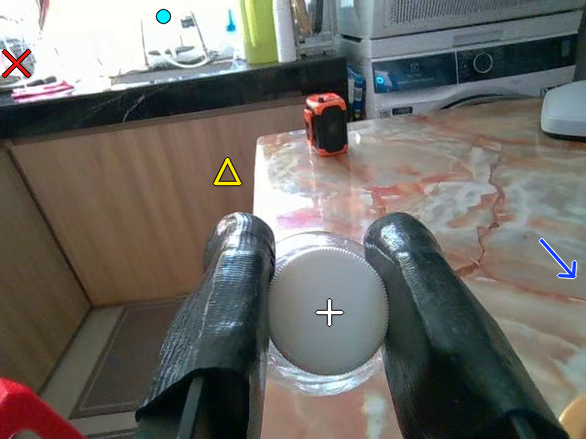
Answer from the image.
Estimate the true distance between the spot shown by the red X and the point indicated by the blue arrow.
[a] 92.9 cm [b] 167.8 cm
[b] 167.8 cm

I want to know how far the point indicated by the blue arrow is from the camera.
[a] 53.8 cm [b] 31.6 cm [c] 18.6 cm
[b] 31.6 cm

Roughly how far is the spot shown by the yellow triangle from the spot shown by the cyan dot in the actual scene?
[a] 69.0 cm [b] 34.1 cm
[a] 69.0 cm

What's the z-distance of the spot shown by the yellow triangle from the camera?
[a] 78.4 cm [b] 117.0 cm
[b] 117.0 cm

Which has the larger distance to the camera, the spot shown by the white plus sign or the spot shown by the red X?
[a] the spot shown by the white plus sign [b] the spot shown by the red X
[b] the spot shown by the red X

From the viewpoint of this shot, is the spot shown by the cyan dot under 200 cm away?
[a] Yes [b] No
[a] Yes

